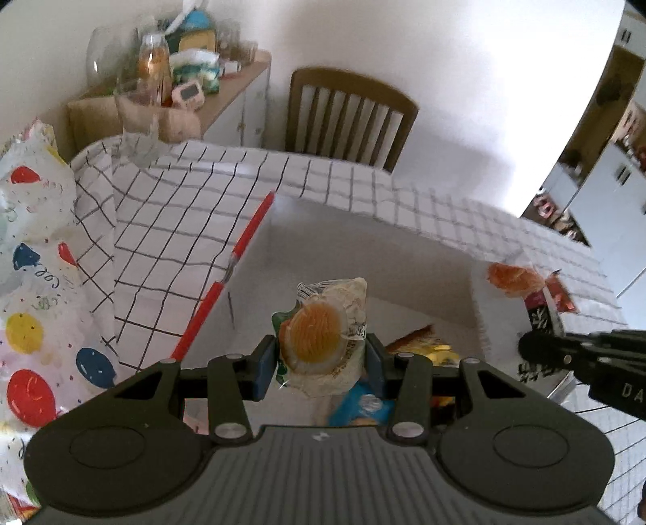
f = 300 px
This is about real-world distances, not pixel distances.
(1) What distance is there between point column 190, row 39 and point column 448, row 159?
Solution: 102.5 centimeters
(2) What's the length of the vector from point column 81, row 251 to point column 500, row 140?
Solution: 133.7 centimeters
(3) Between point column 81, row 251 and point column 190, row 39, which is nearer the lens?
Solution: point column 81, row 251
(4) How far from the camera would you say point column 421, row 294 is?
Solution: 32.1 centimeters
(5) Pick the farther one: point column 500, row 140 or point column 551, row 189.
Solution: point column 551, row 189
